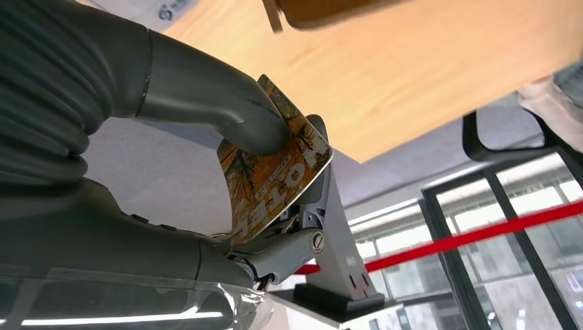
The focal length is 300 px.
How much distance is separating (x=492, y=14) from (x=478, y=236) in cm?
115.4

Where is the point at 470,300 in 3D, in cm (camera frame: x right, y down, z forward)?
(132.4, 97.4, 216.3)

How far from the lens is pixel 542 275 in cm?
201.0

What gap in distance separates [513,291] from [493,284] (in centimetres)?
11.9

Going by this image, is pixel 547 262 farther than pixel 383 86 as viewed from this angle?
Yes

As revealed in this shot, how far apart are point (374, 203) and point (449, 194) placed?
0.781m

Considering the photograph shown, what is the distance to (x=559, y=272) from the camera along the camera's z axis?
1969 mm

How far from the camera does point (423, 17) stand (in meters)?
0.286

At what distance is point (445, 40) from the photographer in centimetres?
31.9

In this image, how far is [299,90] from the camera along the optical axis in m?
0.354

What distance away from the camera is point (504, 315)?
2072 millimetres

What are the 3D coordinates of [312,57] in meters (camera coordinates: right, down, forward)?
(0.022, -0.117, 0.311)

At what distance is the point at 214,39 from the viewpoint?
10.48 inches

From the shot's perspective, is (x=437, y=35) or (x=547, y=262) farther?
(x=547, y=262)

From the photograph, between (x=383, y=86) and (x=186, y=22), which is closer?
(x=186, y=22)

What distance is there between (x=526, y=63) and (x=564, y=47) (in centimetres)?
4.1

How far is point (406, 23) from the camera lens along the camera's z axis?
0.955 ft

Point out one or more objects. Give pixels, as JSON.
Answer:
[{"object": "orange-brown patterned room key card", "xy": [271, 172]}]
